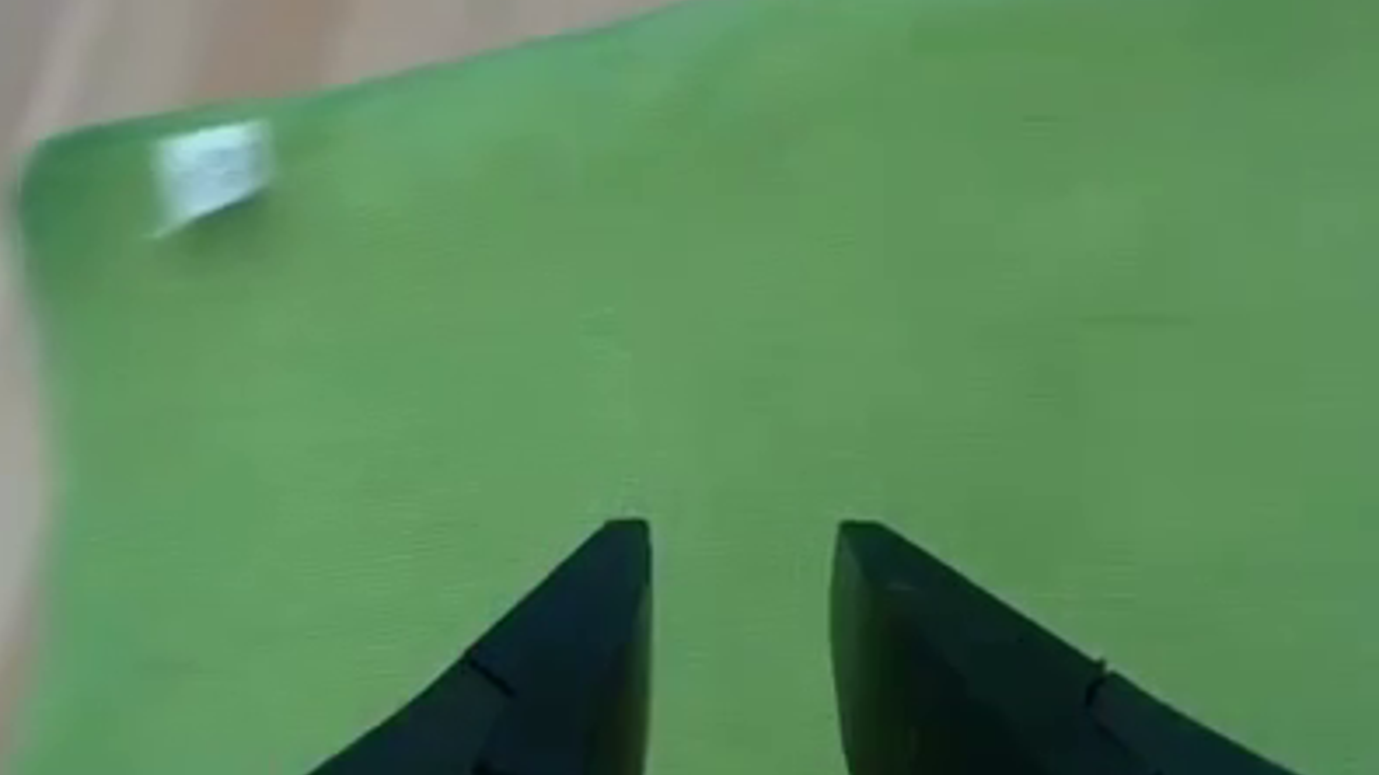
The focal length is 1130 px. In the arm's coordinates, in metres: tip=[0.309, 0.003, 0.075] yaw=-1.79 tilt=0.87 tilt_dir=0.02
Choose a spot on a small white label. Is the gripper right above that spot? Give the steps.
Small white label: at (207, 169)
Where the gripper would land: (847, 746)
Offset right in the image ≈ -0.144 m
Offset up in the image ≈ 0.143 m
Image right, in the arm's axes = (cos(yaw), sin(yaw)) = (cos(-1.79), sin(-1.79)) = (-0.217, -0.976)
Image up, in the arm's axes = (-sin(yaw), cos(yaw)) = (0.976, -0.217)
Move = offset right · image right + offset up · image up = -0.144 · (-0.217, -0.976) + 0.143 · (0.976, -0.217) = (0.171, 0.110) m
Goal = tip + move = (0.309, 0.003) + (0.171, 0.110) = (0.480, 0.113) m
Distance to move = √(0.171² + 0.110²) = 0.203 m
Lined up (within 0.02 m)? 0.203 ≥ 0.02, so no
